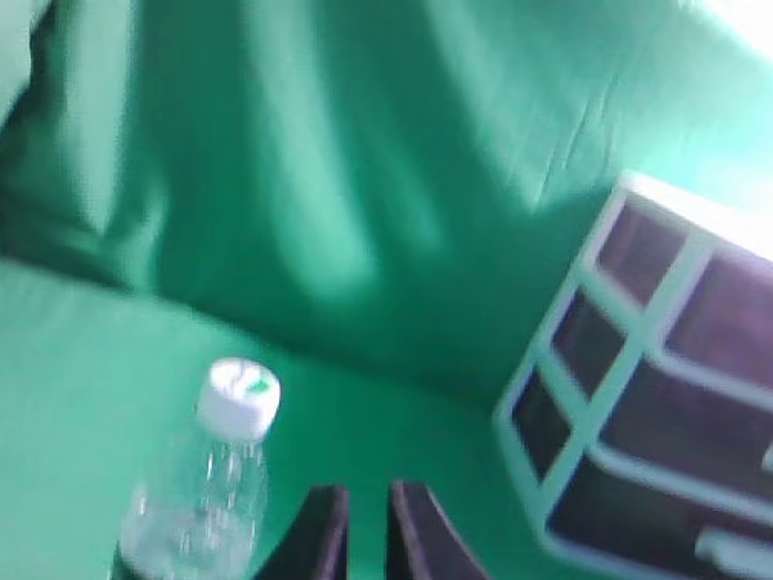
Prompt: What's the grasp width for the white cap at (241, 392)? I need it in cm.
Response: Around 3.1 cm across.

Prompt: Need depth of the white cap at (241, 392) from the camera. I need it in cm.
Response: 30.7 cm.

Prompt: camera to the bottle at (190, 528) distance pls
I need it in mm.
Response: Its depth is about 329 mm.

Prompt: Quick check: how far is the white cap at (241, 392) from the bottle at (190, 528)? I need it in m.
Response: Just about 0.069 m.

